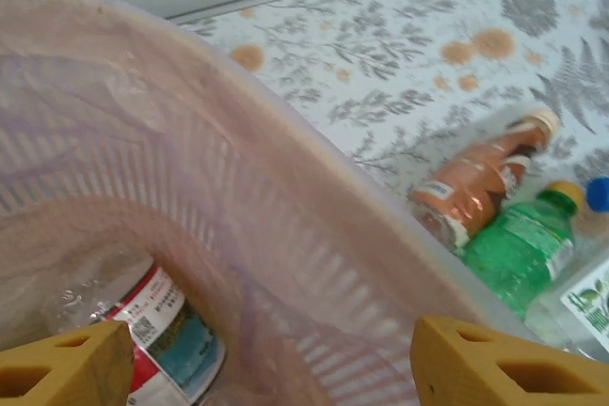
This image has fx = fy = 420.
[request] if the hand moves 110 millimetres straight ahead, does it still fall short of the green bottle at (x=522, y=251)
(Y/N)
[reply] Y
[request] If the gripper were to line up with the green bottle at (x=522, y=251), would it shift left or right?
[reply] right
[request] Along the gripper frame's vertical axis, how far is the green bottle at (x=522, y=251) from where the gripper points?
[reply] down by 105 millimetres
